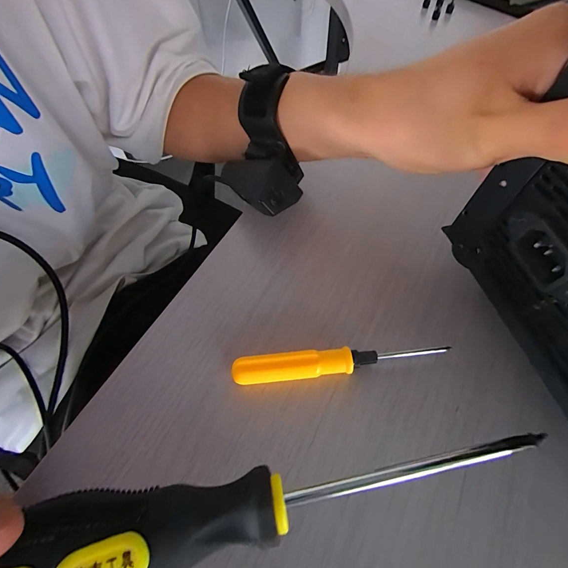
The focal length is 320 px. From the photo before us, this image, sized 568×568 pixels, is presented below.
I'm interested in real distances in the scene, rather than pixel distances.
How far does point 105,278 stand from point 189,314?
186 mm

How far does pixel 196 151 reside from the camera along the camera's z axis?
0.278 m

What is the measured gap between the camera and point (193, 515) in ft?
0.339

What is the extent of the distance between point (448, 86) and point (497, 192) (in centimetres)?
6.0

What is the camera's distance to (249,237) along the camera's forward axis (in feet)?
0.803

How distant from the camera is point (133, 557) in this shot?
0.309ft

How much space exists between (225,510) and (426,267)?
185 mm

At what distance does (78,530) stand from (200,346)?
0.112 meters

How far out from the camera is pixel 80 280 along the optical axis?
330mm

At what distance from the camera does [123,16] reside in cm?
22.0

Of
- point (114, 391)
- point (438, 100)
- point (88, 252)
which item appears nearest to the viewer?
point (438, 100)

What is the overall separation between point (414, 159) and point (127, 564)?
0.633 ft

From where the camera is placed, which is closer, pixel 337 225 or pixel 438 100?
pixel 438 100

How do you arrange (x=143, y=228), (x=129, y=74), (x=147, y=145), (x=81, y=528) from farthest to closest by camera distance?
1. (x=143, y=228)
2. (x=147, y=145)
3. (x=129, y=74)
4. (x=81, y=528)

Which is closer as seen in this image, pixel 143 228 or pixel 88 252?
pixel 88 252

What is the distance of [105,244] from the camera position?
36.1cm

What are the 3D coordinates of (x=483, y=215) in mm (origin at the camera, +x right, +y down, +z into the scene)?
(109, -37, 174)

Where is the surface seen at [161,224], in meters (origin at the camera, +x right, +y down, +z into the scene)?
(-0.158, -0.076, 0.406)

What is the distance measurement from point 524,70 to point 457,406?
0.164 meters

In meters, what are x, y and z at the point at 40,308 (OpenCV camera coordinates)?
(-0.236, 0.024, 0.308)

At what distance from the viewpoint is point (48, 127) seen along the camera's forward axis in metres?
0.219

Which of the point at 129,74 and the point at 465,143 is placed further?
the point at 129,74

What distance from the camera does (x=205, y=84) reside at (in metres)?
0.244
